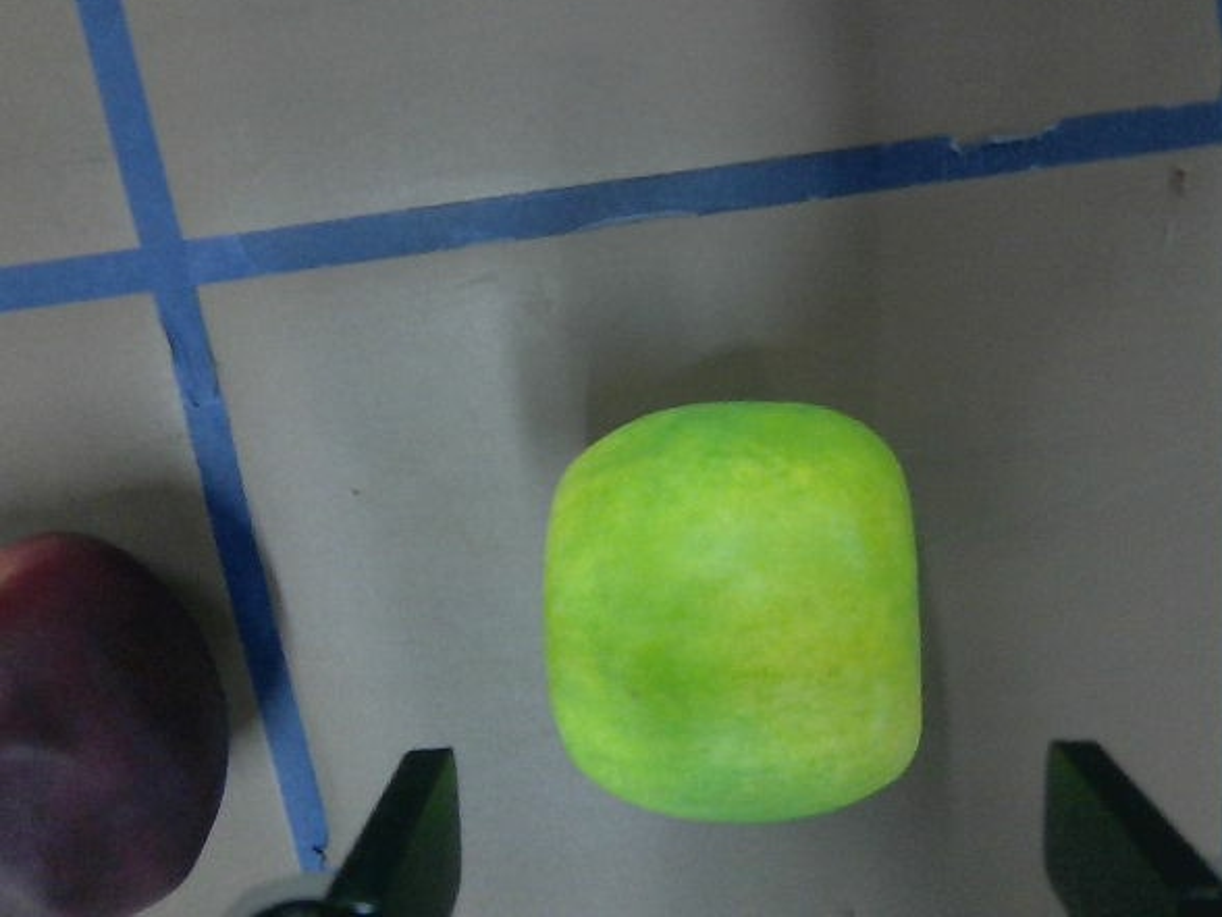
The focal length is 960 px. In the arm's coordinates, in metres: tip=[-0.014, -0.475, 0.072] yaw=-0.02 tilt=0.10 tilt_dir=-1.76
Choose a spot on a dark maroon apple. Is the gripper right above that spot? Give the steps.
Dark maroon apple: at (92, 720)
Going straight down, the gripper lands at: (745, 765)
Offset right in the picture ≈ -0.127 m
Offset up in the picture ≈ -0.006 m, ignoring height (the point only appears above the landing spot because of the viewpoint)
Picture right, in the arm's axes = (cos(yaw), sin(yaw)) = (cos(-0.02), sin(-0.02)) = (1.000, -0.020)
Picture up, in the arm's axes = (-sin(yaw), cos(yaw)) = (0.020, 1.000)
Move = offset right × picture right + offset up × picture up = -0.127 × (1.000, -0.020) + (-0.006) × (0.020, 1.000) = (-0.127, -0.003) m
Target = tip + move = (-0.014, -0.475) + (-0.127, -0.003) = (-0.141, -0.478) m
Distance to move = √((-0.127)² + (-0.003)²) = 0.127 m
Lined up (within 0.02 m)? 0.127 ≥ 0.02, so no
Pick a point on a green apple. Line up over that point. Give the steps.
Green apple: at (732, 610)
Going straight down, the gripper lands at: (745, 765)
Offset right in the picture ≈ -0.003 m
Offset up in the picture ≈ 0.026 m
Picture right, in the arm's axes = (cos(yaw), sin(yaw)) = (cos(-0.02), sin(-0.02)) = (1.000, -0.020)
Picture up, in the arm's axes = (-sin(yaw), cos(yaw)) = (0.020, 1.000)
Move = offset right × picture right + offset up × picture up = -0.003 × (1.000, -0.020) + 0.026 × (0.020, 1.000) = (-0.002, 0.026) m
Target = tip + move = (-0.014, -0.475) + (-0.002, 0.026) = (-0.016, -0.449) m
Distance to move = √((-0.002)² + 0.026²) = 0.026 m
Lined up before moving (within 0.02 m)? 0.026 ≥ 0.02, so no
